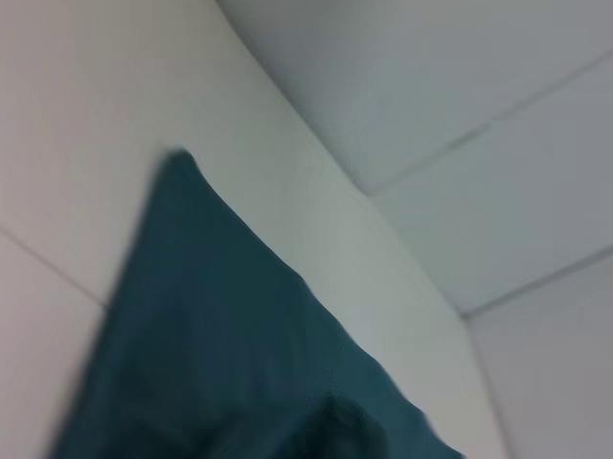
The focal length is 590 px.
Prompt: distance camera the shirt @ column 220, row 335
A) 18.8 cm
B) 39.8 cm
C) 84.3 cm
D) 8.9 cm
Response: B

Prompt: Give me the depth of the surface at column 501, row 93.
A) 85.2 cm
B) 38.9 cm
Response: A

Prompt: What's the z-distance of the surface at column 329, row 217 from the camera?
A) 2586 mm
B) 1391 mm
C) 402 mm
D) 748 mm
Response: D

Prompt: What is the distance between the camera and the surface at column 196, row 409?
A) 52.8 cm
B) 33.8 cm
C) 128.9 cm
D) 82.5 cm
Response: B

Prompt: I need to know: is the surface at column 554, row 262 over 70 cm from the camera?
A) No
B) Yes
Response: B

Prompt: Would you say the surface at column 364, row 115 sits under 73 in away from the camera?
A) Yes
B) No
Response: A

